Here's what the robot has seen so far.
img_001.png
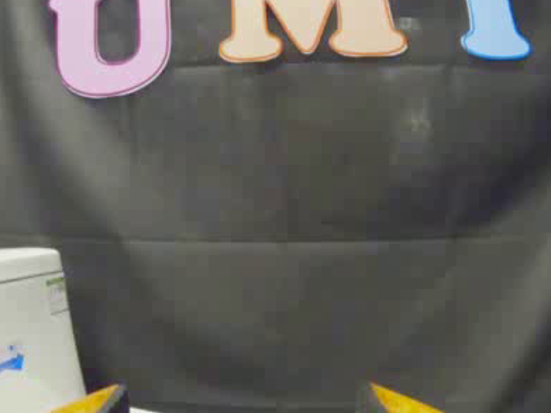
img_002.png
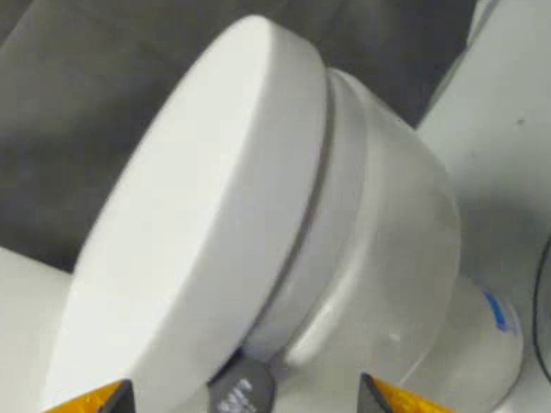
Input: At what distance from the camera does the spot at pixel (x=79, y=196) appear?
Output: Approximately 72 cm.
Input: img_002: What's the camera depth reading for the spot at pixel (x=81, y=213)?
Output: Maybe 73 cm.
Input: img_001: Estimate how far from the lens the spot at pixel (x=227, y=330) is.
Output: 85 cm from the camera.
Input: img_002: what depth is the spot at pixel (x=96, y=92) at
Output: Approximately 67 cm.
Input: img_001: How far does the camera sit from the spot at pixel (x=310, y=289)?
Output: Somewhere near 85 cm.
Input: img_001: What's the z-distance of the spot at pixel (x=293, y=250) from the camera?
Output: 85 cm or so.
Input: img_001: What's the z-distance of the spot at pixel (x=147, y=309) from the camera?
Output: About 85 cm from the camera.
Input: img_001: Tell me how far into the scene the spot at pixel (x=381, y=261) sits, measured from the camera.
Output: Estimated at 86 cm.
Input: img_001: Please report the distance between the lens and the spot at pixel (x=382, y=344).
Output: Roughly 85 cm.
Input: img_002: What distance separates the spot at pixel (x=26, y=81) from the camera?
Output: 63 cm from the camera.
